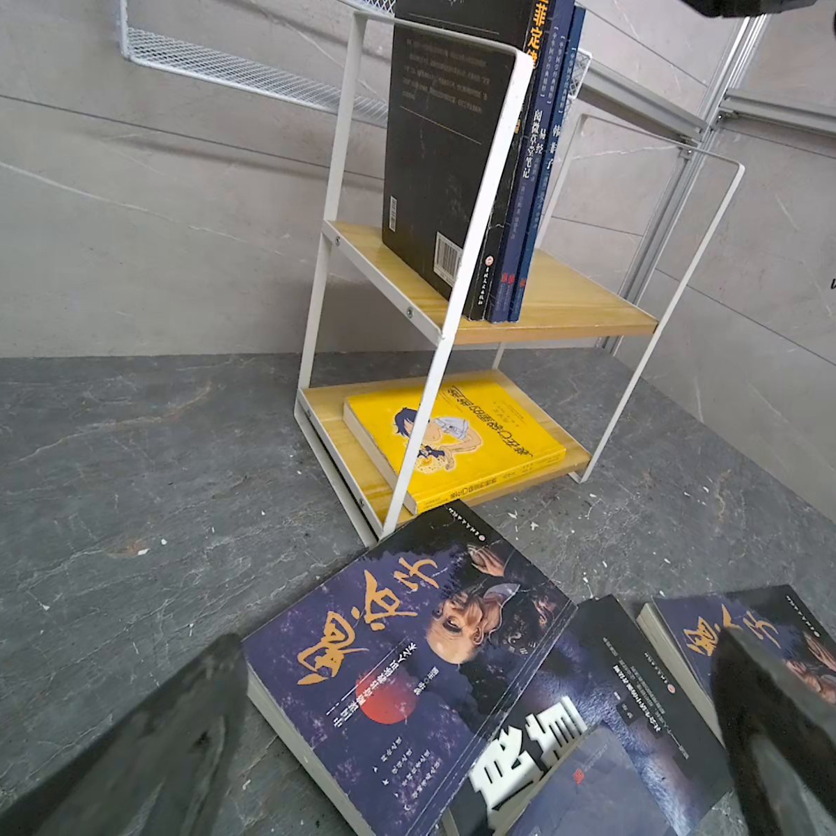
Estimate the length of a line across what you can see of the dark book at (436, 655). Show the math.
Physical size ≈ 21.1 cm
Endpoints: (302, 763), (541, 573)
Size in the image = sqrt((541 - 302)^2 + (763 - 573)^2) = 305 px
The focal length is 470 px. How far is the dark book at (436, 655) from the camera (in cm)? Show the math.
Depth = focal length * physical size / size in the image = 470 * 21.1 / 305 = 32.5 cm
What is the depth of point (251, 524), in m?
0.394
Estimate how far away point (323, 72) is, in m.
0.503
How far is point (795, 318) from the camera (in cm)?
78.2
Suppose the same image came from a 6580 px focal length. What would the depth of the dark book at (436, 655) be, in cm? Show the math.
Depth = focal length * physical size / size in the image = 6580 * 21.1 / 305 = 455.2 cm
